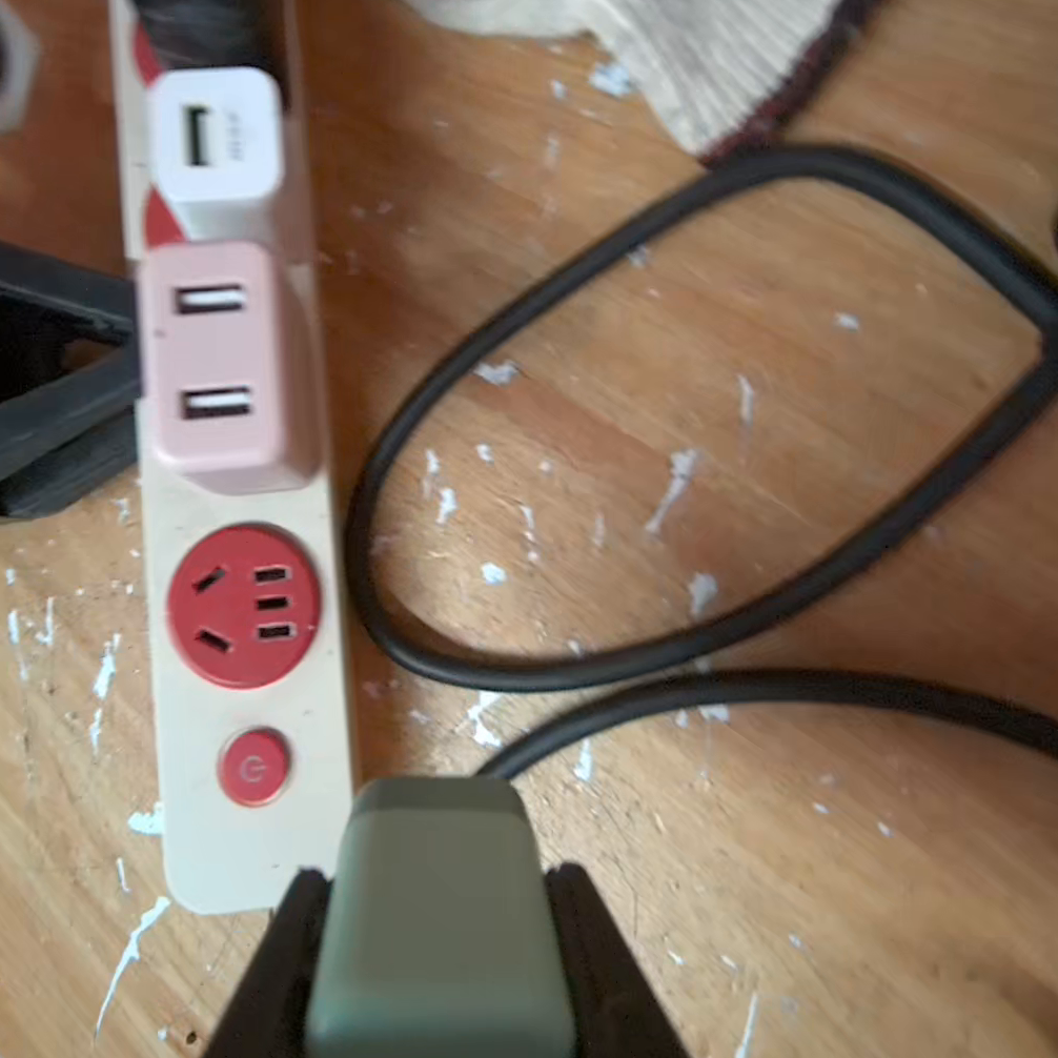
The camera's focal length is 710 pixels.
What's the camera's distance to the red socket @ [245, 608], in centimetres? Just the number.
16.7

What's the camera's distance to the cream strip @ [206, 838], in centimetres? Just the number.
17.1

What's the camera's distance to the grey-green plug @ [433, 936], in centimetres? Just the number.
7.2

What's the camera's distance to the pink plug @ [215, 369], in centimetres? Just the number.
13.1

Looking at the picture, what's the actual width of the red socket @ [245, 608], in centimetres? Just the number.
3.8

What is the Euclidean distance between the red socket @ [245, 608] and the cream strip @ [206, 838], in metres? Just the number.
0.054

